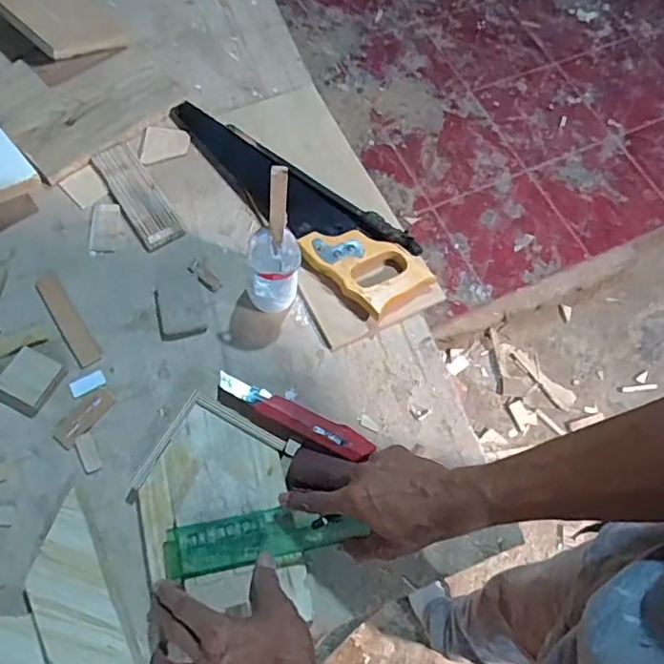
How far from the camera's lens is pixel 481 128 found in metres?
1.605

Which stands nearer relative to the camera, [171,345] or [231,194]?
[171,345]

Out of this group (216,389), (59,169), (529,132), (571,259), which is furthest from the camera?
(529,132)

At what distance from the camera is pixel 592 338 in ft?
4.867

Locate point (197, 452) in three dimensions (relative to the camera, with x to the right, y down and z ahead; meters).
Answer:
(-0.139, 0.124, 0.584)

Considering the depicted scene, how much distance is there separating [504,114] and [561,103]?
17.6cm

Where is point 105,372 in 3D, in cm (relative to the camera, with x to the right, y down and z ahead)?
(-25.2, 4.5, 63.1)

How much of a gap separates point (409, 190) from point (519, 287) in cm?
37.8

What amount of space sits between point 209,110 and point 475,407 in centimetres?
93.3

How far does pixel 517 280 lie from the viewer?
139.6 cm

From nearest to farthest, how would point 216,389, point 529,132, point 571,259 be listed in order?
point 216,389, point 571,259, point 529,132

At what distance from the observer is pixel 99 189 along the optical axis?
723 millimetres

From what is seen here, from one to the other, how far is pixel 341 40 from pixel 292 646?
171.7cm

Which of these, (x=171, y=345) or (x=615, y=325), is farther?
(x=615, y=325)

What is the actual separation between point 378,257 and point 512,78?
4.341 ft

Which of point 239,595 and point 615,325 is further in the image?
point 615,325

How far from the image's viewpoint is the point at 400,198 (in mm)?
1484

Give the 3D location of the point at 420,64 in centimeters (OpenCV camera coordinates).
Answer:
(27.0, -81.9, 173.6)

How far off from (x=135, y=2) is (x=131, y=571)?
0.814m

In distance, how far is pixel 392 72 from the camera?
5.596 ft

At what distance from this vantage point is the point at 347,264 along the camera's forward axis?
67.7 cm

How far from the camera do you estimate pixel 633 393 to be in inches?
56.18

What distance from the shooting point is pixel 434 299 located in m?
0.698
